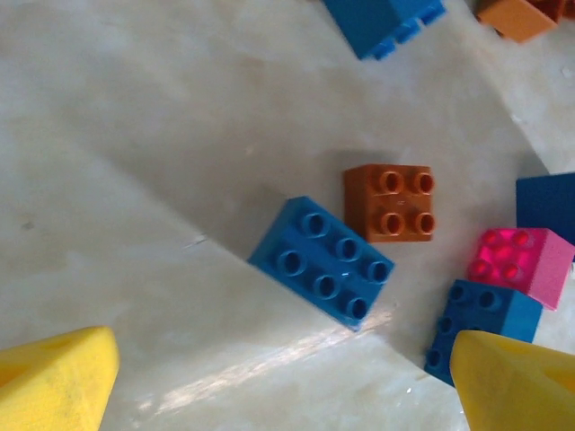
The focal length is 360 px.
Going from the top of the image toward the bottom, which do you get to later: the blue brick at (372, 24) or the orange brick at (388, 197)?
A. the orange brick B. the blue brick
A
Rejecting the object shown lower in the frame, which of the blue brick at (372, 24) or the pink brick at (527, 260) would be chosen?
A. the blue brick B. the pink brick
A
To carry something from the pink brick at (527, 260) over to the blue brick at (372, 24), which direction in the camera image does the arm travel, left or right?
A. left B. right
A
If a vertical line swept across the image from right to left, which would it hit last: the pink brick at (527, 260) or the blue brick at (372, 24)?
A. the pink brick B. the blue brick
B
